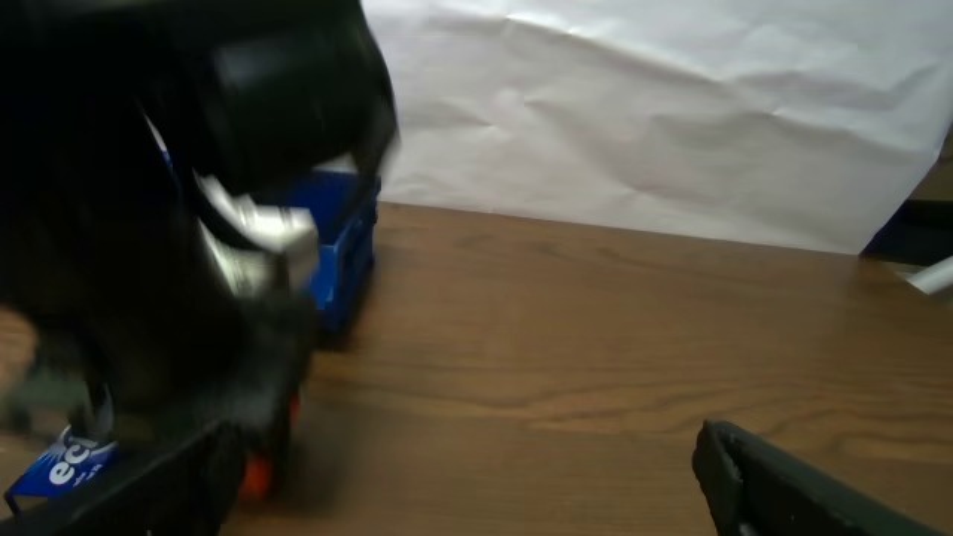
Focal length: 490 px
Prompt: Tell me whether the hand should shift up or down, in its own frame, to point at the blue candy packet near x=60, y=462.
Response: down

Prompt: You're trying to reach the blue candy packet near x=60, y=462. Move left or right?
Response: left

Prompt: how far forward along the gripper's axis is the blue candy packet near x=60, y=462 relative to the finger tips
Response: approx. 0.087 meters

